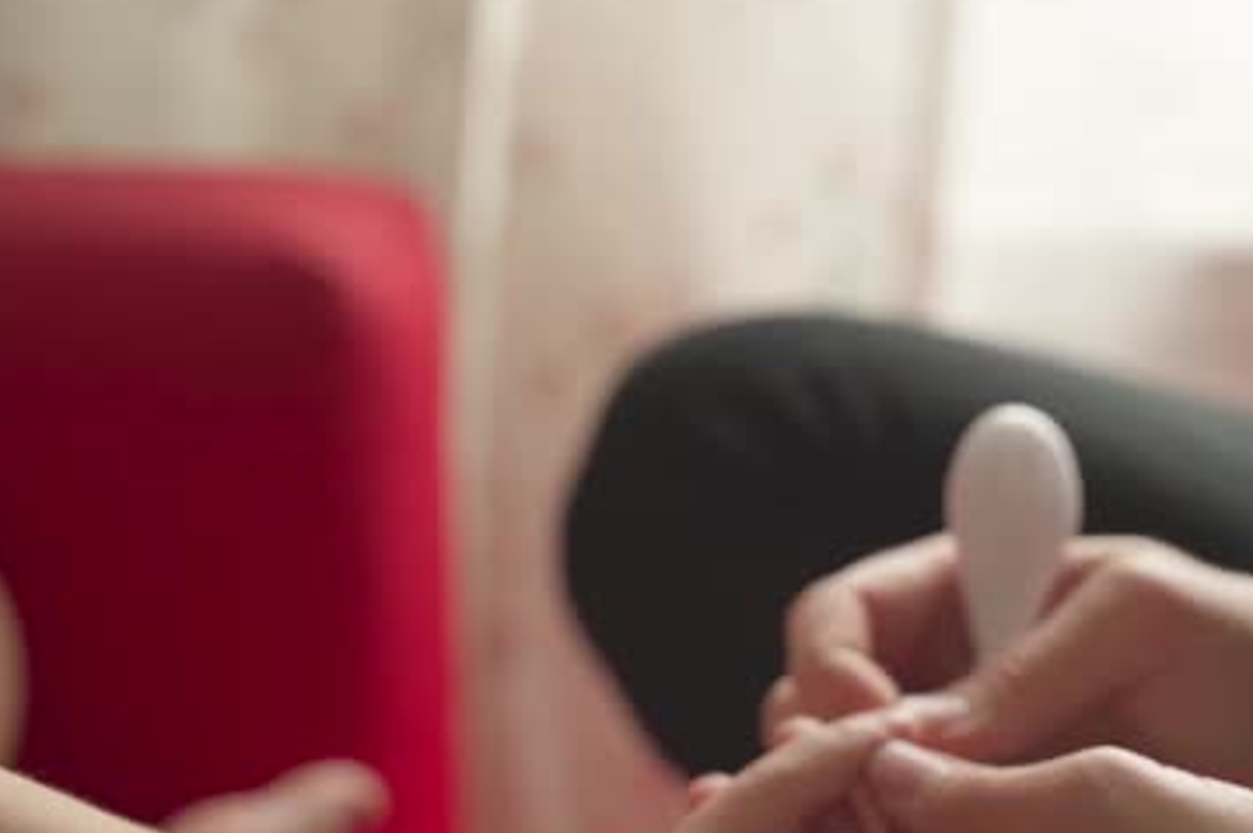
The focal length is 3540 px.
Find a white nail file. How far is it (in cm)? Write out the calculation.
Pixel: (1013, 519)
Endpoints: (992, 656), (1023, 404)
Apparent size = sqrt((1023 - 992)^2 + (656 - 404)^2) = 254 px
True size: about 6.4 cm
Distance = focal length * true size / apparent size = 3540 * 6.4 / 254 = 89.2 cm
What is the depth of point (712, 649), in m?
1.028
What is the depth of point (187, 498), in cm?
115.8
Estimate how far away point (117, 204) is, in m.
1.169
